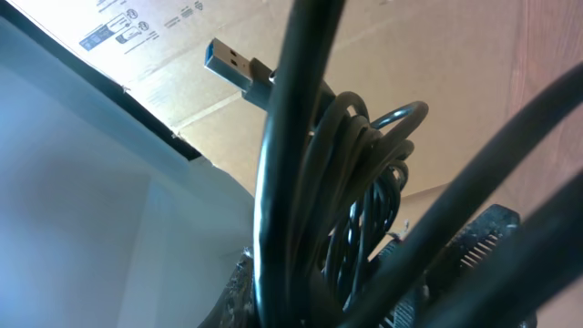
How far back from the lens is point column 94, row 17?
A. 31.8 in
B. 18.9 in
B.

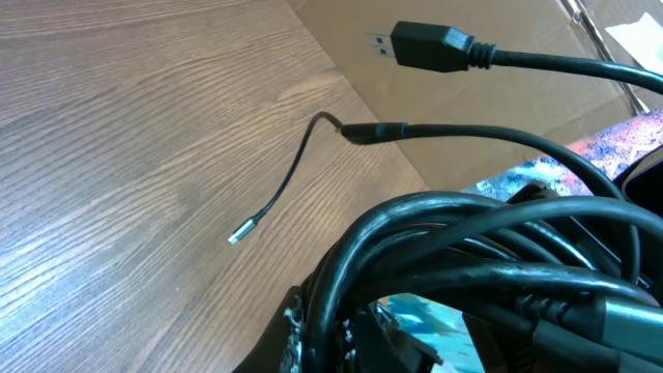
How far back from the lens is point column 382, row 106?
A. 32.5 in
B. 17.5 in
A.

